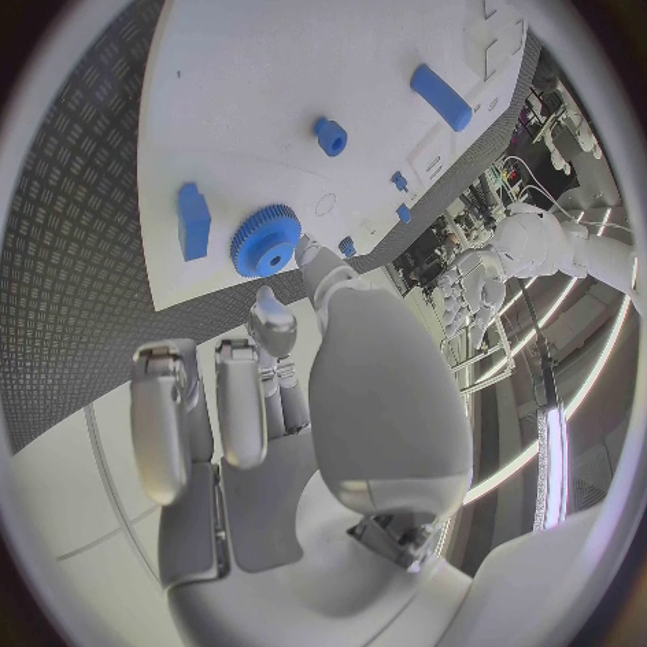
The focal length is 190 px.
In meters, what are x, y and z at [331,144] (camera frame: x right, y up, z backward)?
(0.004, 0.071, -0.075)

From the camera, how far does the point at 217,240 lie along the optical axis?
0.113 meters

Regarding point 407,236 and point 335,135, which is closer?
point 335,135

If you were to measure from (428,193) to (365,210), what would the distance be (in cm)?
21.7

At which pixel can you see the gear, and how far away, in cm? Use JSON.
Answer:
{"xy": [266, 241], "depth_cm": 12.8}

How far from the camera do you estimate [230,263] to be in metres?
0.145

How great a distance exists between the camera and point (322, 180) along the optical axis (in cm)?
13.3

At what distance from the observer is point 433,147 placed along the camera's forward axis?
15.7cm

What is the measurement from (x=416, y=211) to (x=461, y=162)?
0.459 feet

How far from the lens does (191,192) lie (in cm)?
6.8

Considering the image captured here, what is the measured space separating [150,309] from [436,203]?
59.9 cm

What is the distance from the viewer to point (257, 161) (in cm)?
8.5

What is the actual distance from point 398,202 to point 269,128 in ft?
0.825

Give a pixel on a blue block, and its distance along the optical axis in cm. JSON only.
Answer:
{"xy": [193, 221], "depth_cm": 6.4}

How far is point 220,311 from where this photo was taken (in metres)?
0.200

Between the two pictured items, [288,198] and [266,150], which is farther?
[288,198]

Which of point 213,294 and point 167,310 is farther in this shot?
point 213,294

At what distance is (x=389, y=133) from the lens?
0.121m

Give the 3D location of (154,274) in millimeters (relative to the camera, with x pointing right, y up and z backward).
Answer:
(-113, 26, -91)
